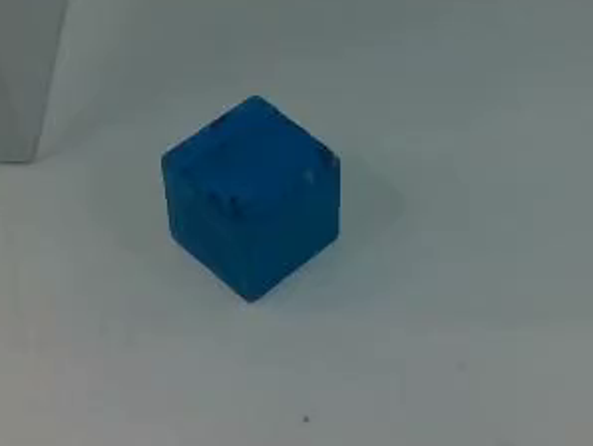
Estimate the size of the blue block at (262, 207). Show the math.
Actual size ≈ 6.7 cm
Edges: (203, 129), (305, 262)
Size in the image = √((305 - 203)² + (262 - 129)²) = 168 px
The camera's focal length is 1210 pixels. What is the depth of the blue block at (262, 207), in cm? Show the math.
Distance = focal length · actual size / size in the image = 1210 · 6.7 / 168 = 48.3 cm
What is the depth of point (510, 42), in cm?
57.7
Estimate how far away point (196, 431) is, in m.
0.441
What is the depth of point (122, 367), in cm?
45.9
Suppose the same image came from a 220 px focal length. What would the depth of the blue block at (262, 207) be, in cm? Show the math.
Distance = focal length · actual size / size in the image = 220 · 6.7 / 168 = 8.8 cm
